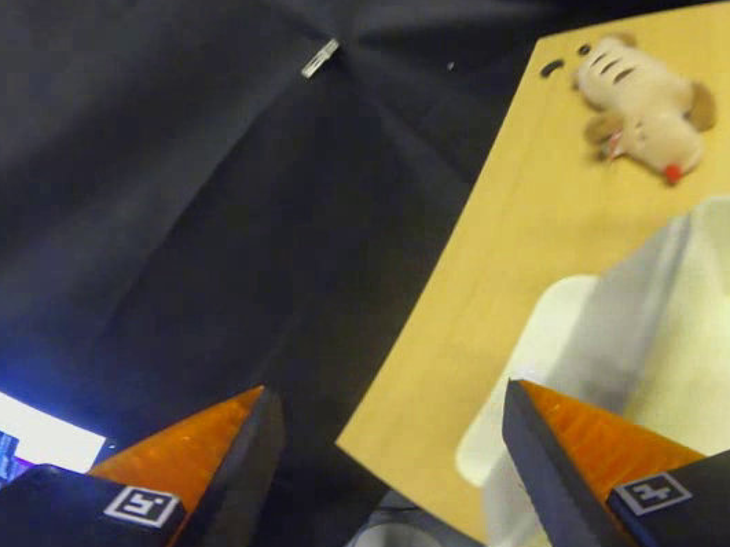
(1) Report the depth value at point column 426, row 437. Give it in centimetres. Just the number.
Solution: 46.3
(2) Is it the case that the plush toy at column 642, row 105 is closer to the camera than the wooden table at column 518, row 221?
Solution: yes
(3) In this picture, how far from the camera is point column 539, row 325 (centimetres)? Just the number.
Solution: 43.5
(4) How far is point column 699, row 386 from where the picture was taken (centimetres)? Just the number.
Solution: 26.5
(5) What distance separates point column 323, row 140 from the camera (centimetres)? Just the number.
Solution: 87.1
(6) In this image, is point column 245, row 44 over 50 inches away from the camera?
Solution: no
